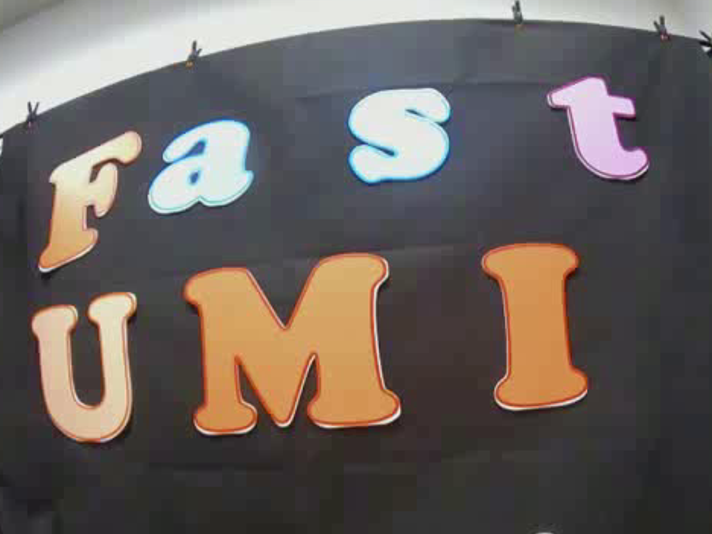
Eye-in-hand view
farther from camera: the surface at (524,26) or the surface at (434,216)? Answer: The surface at (524,26)
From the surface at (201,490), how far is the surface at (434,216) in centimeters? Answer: 63.0 cm
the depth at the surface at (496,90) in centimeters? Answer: 86.8 cm
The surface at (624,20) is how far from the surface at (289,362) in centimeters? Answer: 114.9 cm
